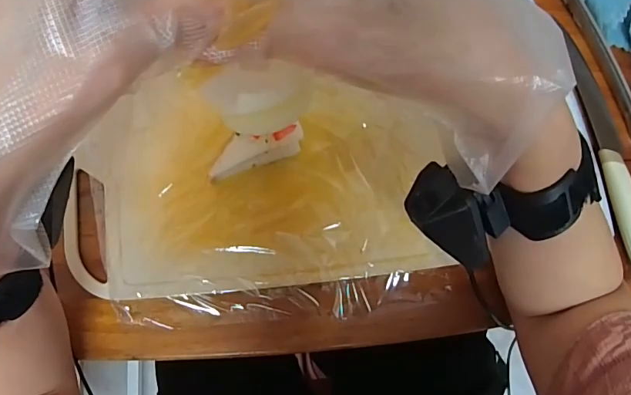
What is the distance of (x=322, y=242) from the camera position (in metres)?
0.346

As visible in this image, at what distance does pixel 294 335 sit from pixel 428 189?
0.565 ft

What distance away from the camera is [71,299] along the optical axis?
1.064ft

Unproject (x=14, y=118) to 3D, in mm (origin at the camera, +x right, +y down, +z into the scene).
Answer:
(-86, -24, 116)

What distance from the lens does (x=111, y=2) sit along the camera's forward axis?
4.94 inches

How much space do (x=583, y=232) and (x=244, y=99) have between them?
194 millimetres

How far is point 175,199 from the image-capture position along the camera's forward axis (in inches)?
13.48

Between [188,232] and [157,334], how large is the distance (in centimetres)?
8.0

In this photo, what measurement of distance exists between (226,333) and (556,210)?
238 millimetres

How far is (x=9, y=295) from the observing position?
0.587 ft

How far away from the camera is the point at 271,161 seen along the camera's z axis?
0.351 m

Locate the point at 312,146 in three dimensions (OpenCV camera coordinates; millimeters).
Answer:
(-2, -38, 358)

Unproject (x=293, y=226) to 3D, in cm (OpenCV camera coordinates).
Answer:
(-1.6, 2.1, 34.7)

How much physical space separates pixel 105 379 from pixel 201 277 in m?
0.838

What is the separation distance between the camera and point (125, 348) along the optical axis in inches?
12.62

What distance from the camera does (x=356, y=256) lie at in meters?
0.344

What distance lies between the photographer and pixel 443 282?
35.2cm
